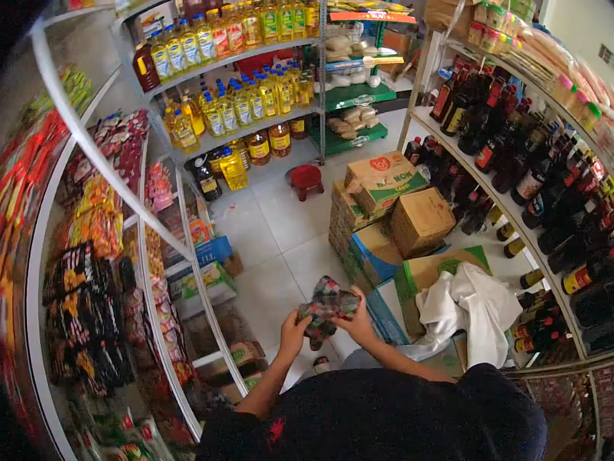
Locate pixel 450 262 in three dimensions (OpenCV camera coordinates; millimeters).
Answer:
(490, 111, 697)

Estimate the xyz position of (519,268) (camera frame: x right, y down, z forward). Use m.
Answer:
(1.059, 0.194, 0.817)

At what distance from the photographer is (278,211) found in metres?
1.653

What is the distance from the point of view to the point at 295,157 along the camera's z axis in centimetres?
173.9

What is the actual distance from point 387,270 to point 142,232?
87.5 centimetres

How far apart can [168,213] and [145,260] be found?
934 millimetres

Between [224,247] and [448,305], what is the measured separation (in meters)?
1.120

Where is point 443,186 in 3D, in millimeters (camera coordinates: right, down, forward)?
(620, -206, 939)

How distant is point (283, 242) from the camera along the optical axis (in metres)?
1.534

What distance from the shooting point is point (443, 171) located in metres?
0.943

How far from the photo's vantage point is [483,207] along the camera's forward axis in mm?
922

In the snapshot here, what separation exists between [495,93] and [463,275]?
64.9 cm

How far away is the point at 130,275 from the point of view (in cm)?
76.1

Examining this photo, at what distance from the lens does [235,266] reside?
145.5 centimetres

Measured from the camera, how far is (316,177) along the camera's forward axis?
5.487ft

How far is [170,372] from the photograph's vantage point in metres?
0.423

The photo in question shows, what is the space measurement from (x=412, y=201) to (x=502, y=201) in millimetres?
346

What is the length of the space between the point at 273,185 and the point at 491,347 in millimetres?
1652
